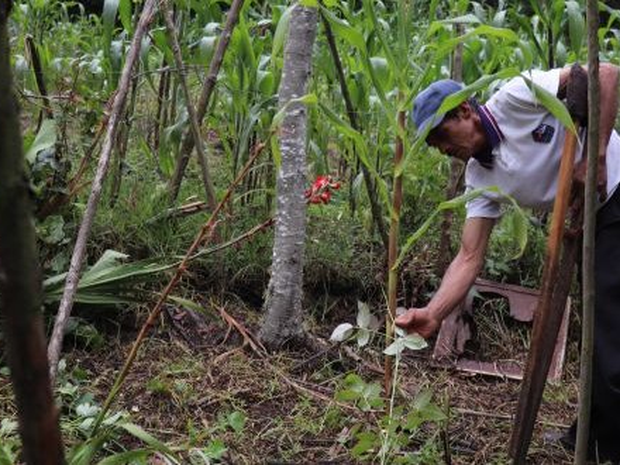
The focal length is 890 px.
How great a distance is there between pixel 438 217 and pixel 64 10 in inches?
97.8

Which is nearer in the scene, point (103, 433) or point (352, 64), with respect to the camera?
point (103, 433)

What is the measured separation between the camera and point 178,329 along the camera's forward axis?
3.40 m

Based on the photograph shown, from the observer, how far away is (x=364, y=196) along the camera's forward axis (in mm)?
4312

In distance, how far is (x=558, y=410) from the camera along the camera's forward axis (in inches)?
128

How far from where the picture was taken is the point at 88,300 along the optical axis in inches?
122

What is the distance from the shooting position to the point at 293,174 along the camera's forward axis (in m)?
3.07

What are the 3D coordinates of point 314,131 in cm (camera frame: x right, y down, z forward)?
(2, -48, 419)

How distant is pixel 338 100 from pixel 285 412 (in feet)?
6.14

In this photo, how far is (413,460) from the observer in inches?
93.7

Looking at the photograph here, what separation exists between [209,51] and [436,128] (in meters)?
1.31

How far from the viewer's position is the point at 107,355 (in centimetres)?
316

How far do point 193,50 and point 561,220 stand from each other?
2835 millimetres

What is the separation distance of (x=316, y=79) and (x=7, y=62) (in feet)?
13.4

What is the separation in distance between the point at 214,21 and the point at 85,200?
43.1 inches

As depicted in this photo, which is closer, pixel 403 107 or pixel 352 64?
pixel 403 107

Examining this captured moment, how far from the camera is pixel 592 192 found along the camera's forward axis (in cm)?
121

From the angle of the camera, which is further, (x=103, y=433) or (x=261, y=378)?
(x=261, y=378)

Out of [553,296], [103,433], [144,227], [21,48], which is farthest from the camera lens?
[21,48]

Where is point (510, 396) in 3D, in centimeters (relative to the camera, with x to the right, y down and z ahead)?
(78, 63, 338)

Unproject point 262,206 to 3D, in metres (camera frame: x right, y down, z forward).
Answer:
(-0.21, -0.12, 3.98)

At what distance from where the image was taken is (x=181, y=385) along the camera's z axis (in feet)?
9.57

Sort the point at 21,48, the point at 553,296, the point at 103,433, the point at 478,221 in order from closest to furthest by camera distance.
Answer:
the point at 553,296 → the point at 103,433 → the point at 478,221 → the point at 21,48
